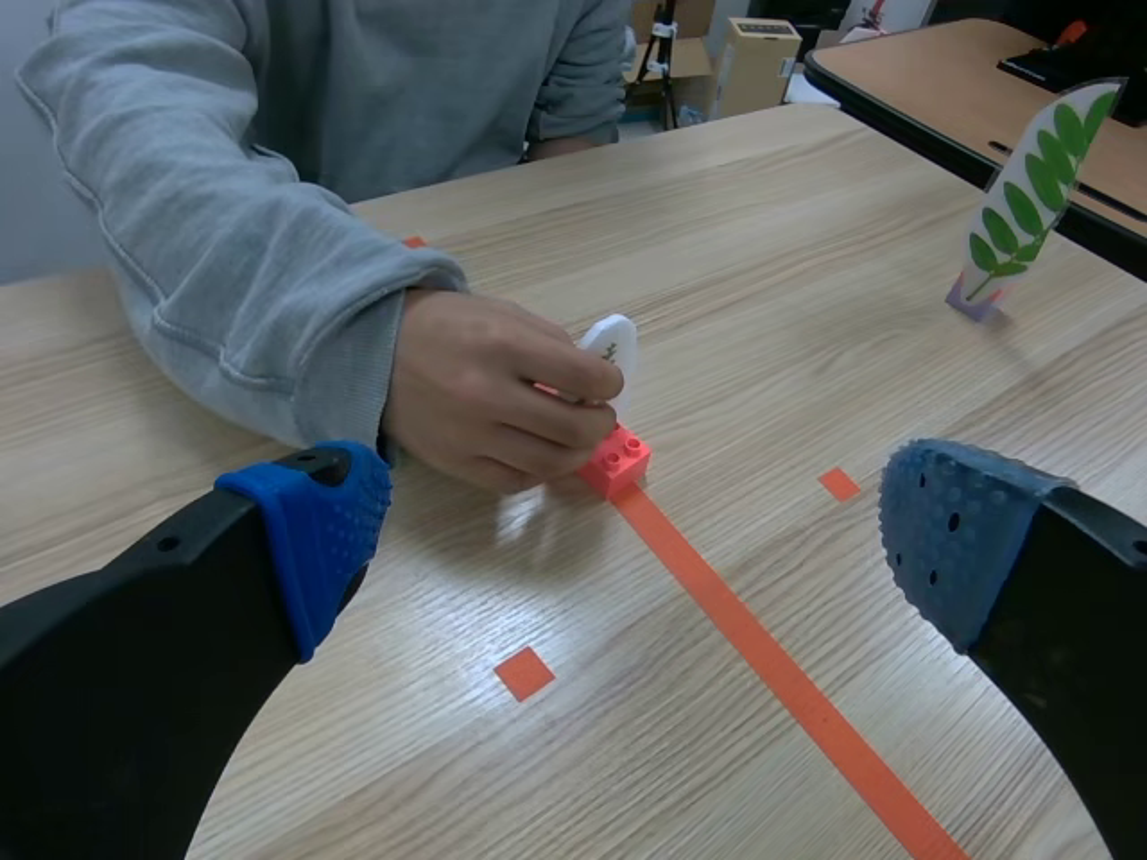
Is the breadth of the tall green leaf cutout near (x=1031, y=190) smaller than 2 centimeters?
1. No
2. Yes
1.
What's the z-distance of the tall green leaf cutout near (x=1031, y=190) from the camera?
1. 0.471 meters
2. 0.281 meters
1.
